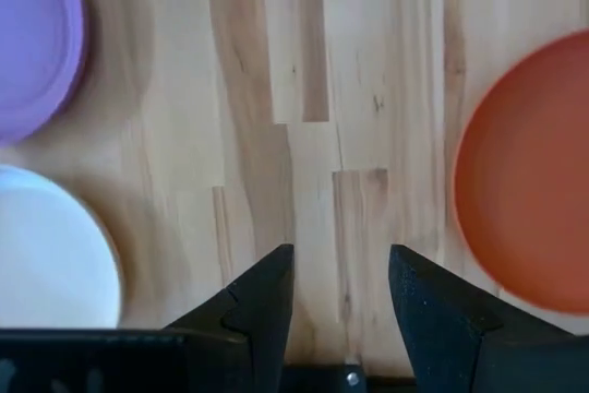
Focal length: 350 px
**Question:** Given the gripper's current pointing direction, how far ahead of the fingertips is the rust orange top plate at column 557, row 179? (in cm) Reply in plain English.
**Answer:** Along the tool axis, the rust orange top plate at column 557, row 179 sits beyond the tool tip by 15.5 centimeters.

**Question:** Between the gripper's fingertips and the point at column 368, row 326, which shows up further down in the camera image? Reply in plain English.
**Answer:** The point at column 368, row 326 is further down in the camera image.

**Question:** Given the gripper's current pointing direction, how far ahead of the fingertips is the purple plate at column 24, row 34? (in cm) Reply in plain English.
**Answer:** Along the tool axis, the purple plate at column 24, row 34 sits beyond the tool tip by 21.4 centimeters.

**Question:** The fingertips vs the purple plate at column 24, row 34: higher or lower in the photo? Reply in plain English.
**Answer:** In the photo, the fingertips appear lower than the purple plate at column 24, row 34.

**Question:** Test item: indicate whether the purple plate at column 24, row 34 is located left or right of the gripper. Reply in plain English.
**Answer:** To center on the purple plate at column 24, row 34, the arm must translate left.

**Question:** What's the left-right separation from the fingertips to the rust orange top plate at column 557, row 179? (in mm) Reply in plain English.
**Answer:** For the fingers to line up with the rust orange top plate at column 557, row 179, the hand should shift 172 millimeters right.

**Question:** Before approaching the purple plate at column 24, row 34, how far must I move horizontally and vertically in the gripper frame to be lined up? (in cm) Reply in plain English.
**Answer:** Aligning the claw with the purple plate at column 24, row 34 in the gripper's own frame takes 24.5 centimeters left and 8.4 centimeters up.

